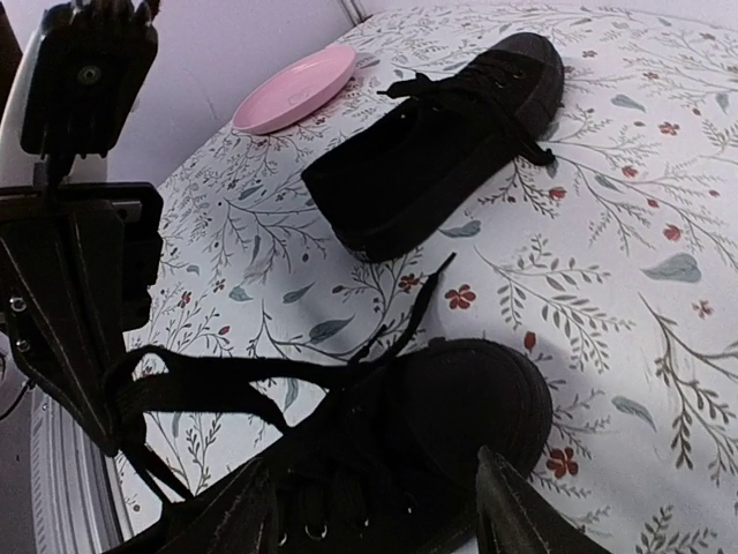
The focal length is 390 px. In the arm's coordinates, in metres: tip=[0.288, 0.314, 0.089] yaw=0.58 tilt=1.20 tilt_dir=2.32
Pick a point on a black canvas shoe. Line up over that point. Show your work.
Black canvas shoe: pixel (373, 476)
Spot straight below the gripper: (424, 496)
Offset right in the picture ≈ -0.018 m
Offset up in the picture ≈ 0.009 m
Picture right, in the arm's axes = (cos(yaw), sin(yaw)) = (cos(0.58), sin(0.58)) = (0.836, 0.548)
Picture up, in the arm's axes = (-sin(yaw), cos(yaw)) = (-0.548, 0.836)
Move = offset right × picture right + offset up × picture up = -0.018 × (0.836, 0.548) + 0.009 × (-0.548, 0.836) = (-0.020, -0.002) m
Goal = tip + move = (0.288, 0.314) + (-0.020, -0.002) = (0.268, 0.312) m
Distance to move = √((-0.020)² + (-0.002)²) = 0.02010 m
Lined up already (within 0.02 m)? 0.02010 ≥ 0.02, so no
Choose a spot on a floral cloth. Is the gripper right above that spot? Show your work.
Floral cloth: pixel (595, 264)
Spot straight below the gripper: (424, 496)
Offset right in the picture ≈ 0.095 m
Offset up in the picture ≈ 0.104 m
Picture right, in the arm's axes = (cos(yaw), sin(yaw)) = (cos(0.58), sin(0.58)) = (0.836, 0.548)
Picture up, in the arm's axes = (-sin(yaw), cos(yaw)) = (-0.548, 0.836)
Move = offset right × picture right + offset up × picture up = 0.095 × (0.836, 0.548) + 0.104 × (-0.548, 0.836) = (0.022, 0.139) m
Goal = tip + move = (0.288, 0.314) + (0.022, 0.139) = (0.310, 0.453) m
Distance to move = √(0.022² + 0.139²) = 0.141 m
Lined up (within 0.02 m)? 0.141 ≥ 0.02, so no
